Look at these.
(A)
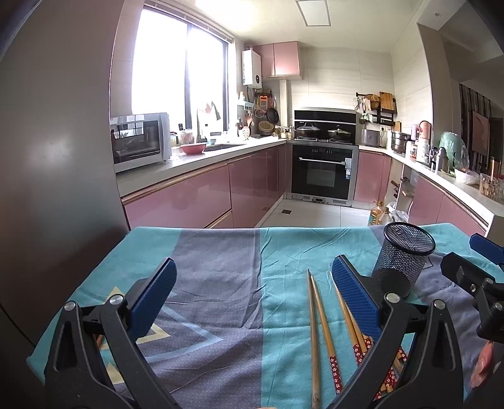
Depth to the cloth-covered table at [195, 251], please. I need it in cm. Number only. 34.5
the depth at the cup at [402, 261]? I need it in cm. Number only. 18.7
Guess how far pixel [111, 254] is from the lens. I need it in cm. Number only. 31.3
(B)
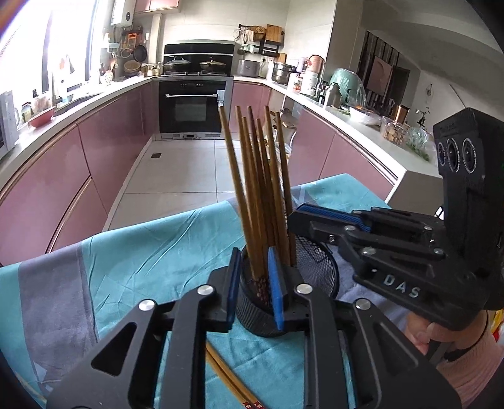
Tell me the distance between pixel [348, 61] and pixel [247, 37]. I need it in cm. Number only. 137.7
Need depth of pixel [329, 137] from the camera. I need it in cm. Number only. 84.4
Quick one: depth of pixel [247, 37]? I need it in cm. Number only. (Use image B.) 176.8
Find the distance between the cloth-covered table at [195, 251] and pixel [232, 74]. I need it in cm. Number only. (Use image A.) 241.3
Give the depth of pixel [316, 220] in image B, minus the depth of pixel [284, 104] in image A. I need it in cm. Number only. -241.8
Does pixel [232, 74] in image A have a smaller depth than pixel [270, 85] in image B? no
